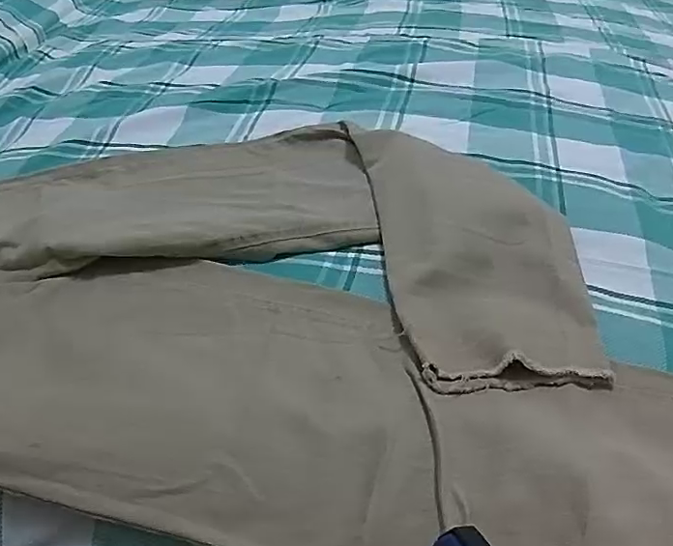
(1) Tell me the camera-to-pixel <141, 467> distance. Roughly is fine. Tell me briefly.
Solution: Maybe 13 inches.
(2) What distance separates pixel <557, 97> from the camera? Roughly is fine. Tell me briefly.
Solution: Its depth is about 29 inches.
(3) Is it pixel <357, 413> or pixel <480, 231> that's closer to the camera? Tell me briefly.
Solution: Pixel <357, 413>.
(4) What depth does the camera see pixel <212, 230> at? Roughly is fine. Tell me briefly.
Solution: The camera is 20 inches from pixel <212, 230>.
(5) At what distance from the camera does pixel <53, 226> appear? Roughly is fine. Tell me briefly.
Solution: It's about 21 inches away.
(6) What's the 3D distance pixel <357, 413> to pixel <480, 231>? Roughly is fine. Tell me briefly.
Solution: Straight line: 8 inches.
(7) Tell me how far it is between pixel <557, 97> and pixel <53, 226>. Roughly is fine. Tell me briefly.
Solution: About 25 inches.
